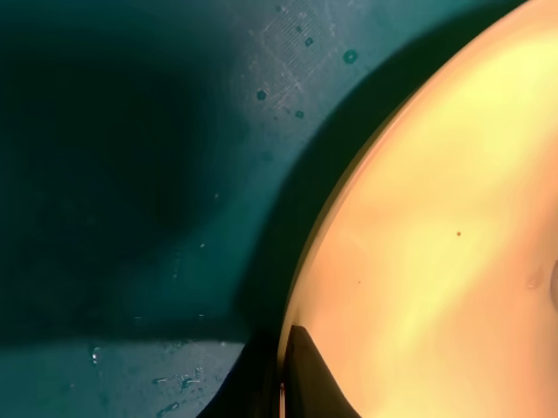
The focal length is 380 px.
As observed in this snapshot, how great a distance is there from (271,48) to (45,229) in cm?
6.1

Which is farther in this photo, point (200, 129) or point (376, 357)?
point (376, 357)

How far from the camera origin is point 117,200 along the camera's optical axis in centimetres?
8.1

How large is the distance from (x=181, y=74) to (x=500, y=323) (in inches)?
4.31

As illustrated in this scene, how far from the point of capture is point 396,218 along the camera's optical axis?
0.298 ft

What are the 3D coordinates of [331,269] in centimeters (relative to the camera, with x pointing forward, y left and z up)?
(9.0, -1.3, -1.5)

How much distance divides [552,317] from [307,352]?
88 millimetres

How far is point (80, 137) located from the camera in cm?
7.6

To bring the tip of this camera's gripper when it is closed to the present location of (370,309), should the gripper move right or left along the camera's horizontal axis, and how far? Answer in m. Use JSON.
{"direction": "right", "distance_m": 0.024}

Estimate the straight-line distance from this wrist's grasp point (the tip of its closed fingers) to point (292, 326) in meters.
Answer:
0.009

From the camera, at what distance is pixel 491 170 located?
93 millimetres

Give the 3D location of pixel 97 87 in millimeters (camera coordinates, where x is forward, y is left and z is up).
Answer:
(74, 36, 24)

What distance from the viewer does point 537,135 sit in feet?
0.307

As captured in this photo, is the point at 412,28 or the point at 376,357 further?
the point at 376,357

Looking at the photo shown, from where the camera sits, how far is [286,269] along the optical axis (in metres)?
0.093

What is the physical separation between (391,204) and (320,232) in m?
0.018

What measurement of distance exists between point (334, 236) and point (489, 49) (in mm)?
55

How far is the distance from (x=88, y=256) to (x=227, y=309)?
0.113ft

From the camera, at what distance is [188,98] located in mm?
78

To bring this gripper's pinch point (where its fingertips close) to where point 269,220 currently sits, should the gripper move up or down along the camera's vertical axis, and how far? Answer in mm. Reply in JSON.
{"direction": "up", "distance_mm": 31}

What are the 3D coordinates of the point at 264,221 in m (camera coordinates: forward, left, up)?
(0.089, 0.003, -0.003)

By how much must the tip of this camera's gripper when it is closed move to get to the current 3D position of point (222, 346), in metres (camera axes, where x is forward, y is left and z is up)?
(0.002, 0.014, -0.001)

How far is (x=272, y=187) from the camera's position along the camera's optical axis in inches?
3.43

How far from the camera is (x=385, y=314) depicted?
9.8 cm
